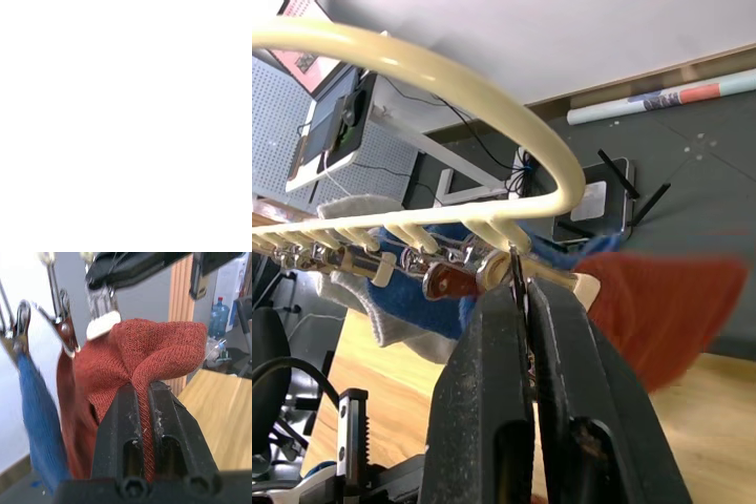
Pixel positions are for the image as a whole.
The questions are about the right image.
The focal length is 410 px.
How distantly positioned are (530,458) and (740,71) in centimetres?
115.1

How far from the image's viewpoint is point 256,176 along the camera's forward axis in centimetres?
146.2

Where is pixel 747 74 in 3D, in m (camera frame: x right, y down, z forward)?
(0.555, -0.407, 0.953)

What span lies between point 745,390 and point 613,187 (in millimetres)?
877

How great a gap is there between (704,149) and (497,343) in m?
1.076

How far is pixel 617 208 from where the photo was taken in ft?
3.485

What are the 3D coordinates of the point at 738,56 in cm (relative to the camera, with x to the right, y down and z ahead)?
(52.7, -44.0, 93.5)

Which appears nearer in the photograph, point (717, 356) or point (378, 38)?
point (378, 38)

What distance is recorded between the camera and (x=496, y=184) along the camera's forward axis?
1.399 metres

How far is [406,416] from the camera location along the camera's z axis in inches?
18.35

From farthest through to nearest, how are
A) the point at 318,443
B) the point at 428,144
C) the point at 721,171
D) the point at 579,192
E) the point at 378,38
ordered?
the point at 428,144 > the point at 721,171 > the point at 318,443 > the point at 579,192 > the point at 378,38

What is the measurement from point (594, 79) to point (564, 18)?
0.750 ft

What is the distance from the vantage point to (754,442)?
25.0 centimetres

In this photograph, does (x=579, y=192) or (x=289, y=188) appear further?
(x=289, y=188)

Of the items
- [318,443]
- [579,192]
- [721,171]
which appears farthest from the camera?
[721,171]

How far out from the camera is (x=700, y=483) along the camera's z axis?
0.260 metres

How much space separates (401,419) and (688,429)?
32.0 cm

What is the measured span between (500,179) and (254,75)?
0.951 m

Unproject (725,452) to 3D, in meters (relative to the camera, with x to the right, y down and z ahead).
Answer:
(0.135, 0.123, 0.257)

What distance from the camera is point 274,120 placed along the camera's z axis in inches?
57.77

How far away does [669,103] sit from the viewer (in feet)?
3.534

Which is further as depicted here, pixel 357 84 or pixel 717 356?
pixel 357 84

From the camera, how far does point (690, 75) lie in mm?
1028
